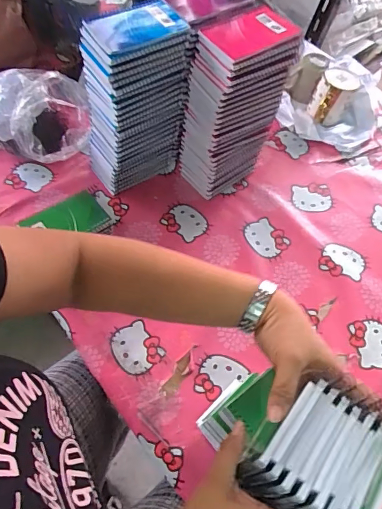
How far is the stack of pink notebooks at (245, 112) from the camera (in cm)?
73.4
